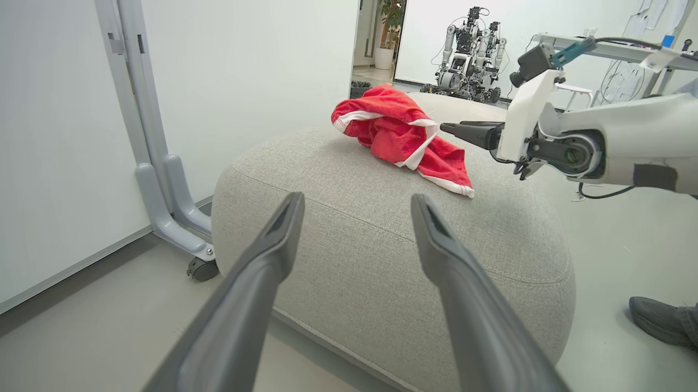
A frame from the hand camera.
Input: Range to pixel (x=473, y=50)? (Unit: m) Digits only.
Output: 2.674
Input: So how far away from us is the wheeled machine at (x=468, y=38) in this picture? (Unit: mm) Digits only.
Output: 2609
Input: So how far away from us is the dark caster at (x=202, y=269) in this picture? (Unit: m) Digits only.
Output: 0.615
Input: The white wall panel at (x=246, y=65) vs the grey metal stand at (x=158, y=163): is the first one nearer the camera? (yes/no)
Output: no
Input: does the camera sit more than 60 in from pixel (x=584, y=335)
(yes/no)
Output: no
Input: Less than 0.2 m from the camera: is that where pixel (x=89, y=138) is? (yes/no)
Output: no
